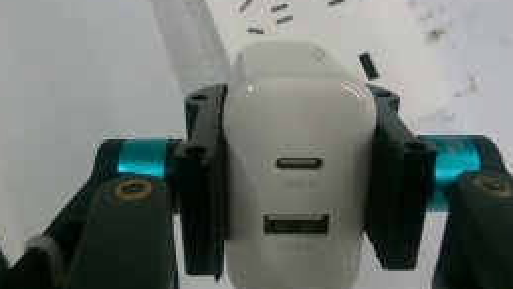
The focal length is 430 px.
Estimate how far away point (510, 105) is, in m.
0.218
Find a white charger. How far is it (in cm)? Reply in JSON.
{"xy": [298, 123], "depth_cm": 9.2}
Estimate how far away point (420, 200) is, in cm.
8.4
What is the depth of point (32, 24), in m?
0.226
